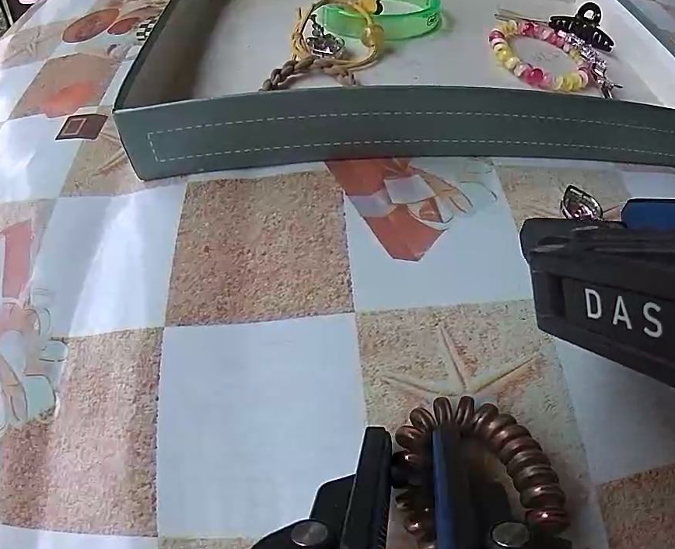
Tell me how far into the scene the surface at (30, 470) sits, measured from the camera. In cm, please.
12.2 centimeters
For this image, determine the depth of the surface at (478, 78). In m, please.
0.227 meters
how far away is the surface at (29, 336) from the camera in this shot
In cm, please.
14.9 centimeters
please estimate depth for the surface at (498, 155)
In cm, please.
19.5 centimeters
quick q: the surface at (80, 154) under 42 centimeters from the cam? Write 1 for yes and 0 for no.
1
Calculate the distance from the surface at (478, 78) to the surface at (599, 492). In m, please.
0.202 meters
